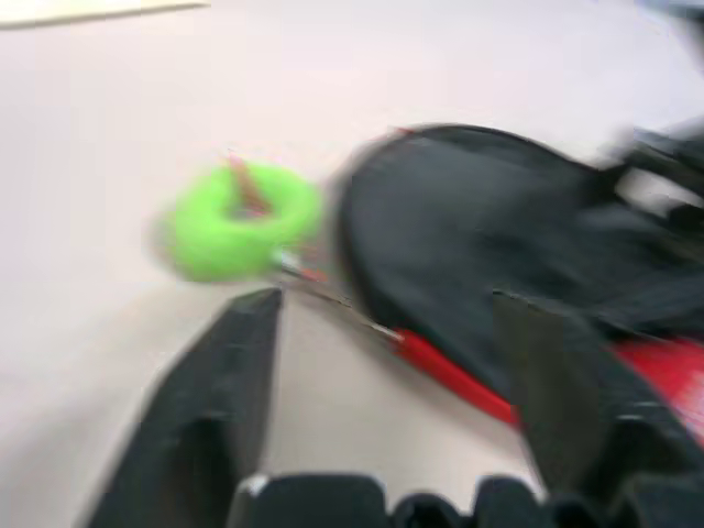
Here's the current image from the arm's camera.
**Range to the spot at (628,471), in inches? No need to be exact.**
Approx. 3 in

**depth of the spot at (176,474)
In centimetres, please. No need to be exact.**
Approx. 6 cm

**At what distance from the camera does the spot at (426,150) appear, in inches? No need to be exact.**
Approx. 11 in

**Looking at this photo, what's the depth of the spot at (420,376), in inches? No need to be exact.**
Approx. 7 in

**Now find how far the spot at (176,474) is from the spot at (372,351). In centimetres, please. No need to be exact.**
Approx. 13 cm

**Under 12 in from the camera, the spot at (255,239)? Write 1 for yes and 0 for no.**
1

